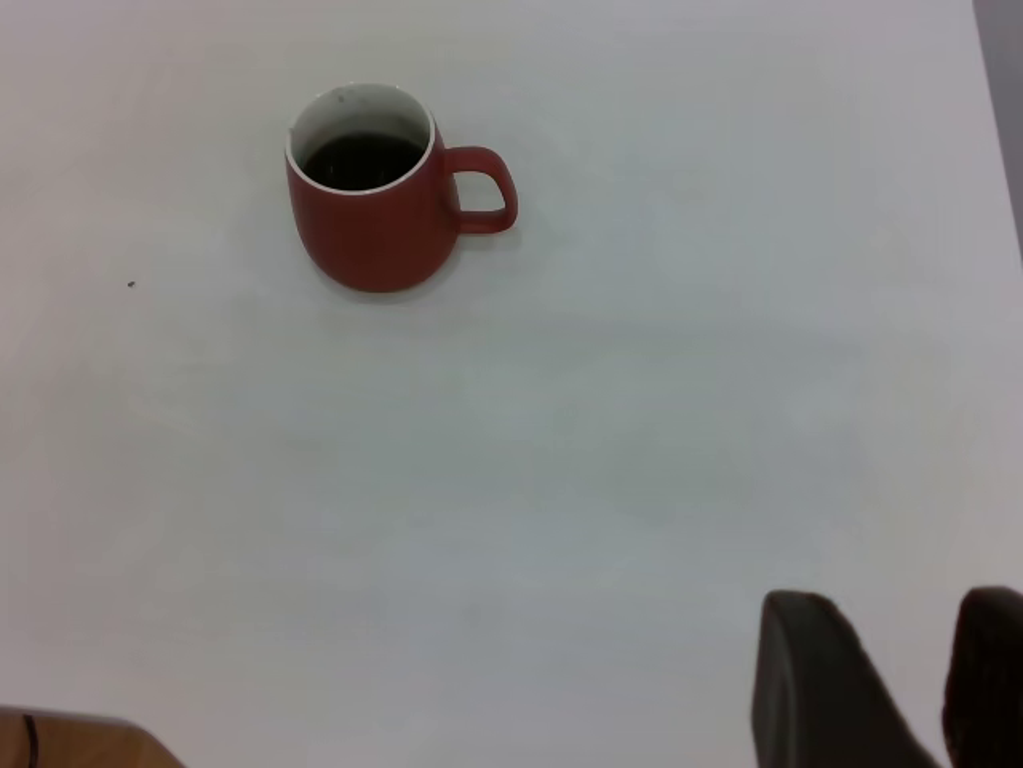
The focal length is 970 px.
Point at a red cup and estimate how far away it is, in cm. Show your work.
Position in the image: (376, 223)
Endpoints: (332, 89), (441, 265)
Apparent size = sqrt((441 - 332)**2 + (265 - 89)**2) = 207 px
Real size ~ 11.1 cm
Distance from the camera = focal length * real size / apparent size = 970 * 11.1 / 207 = 52.0 cm
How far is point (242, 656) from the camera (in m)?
0.464
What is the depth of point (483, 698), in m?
0.454
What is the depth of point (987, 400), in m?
0.530
